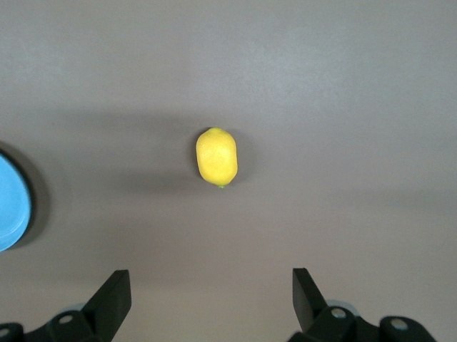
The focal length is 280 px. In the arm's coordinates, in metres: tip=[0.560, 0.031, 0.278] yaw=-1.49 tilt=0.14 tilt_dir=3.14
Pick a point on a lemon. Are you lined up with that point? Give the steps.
Lemon: at (216, 146)
Spot straight below the gripper: (222, 172)
Error right in the image ≈ -0.007 m
Error up in the image ≈ 0.038 m
Image right, in the arm's axes = (cos(yaw), sin(yaw)) = (cos(-1.49), sin(-1.49)) = (0.081, -0.997)
Image up, in the arm's axes = (-sin(yaw), cos(yaw)) = (0.997, 0.081)
Move = error right × image right + error up × image up = -0.007 × (0.081, -0.997) + 0.038 × (0.997, 0.081) = (0.037, 0.010) m
New position = tip + move = (0.560, 0.031) + (0.037, 0.010) = (0.597, 0.041) m
Length of the move = √(0.037² + 0.010²) = 0.038 m
Lined up (within 0.02 m)? 0.038 ≥ 0.02, so no
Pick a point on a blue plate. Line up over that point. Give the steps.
Blue plate: at (15, 194)
Spot straight below the gripper: (222, 172)
Error right in the image ≈ -0.334 m
Error up in the image ≈ -0.041 m
Image right, in the arm's axes = (cos(yaw), sin(yaw)) = (cos(-1.49), sin(-1.49)) = (0.081, -0.997)
Image up, in the arm's axes = (-sin(yaw), cos(yaw)) = (0.997, 0.081)
Move = error right × image right + error up × image up = -0.334 × (0.081, -0.997) + (-0.041) × (0.997, 0.081) = (-0.068, 0.330) m
New position = tip + move = (0.560, 0.031) + (-0.068, 0.330) = (0.492, 0.361) m
Length of the move = √((-0.068)² + 0.330²) = 0.337 m
Already lined up (within 0.02 m)? 0.337 ≥ 0.02, so no
